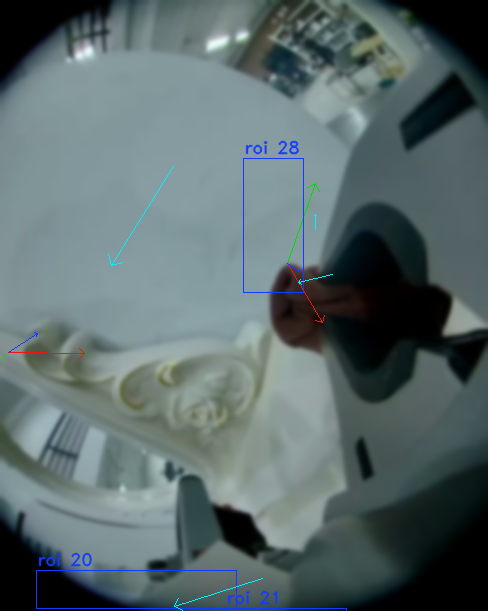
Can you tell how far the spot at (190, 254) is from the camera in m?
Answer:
roughly 0.153 metres
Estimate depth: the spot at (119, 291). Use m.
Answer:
roughly 0.127 metres
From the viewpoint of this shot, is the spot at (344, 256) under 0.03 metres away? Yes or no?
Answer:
no
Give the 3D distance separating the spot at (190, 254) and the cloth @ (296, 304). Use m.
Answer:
roughly 0.125 metres
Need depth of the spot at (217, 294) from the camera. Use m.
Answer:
roughly 0.173 metres
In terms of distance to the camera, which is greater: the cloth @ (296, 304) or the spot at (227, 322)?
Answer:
the spot at (227, 322)
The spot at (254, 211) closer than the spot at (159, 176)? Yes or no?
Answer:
no
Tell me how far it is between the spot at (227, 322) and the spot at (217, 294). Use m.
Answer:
roughly 0.038 metres
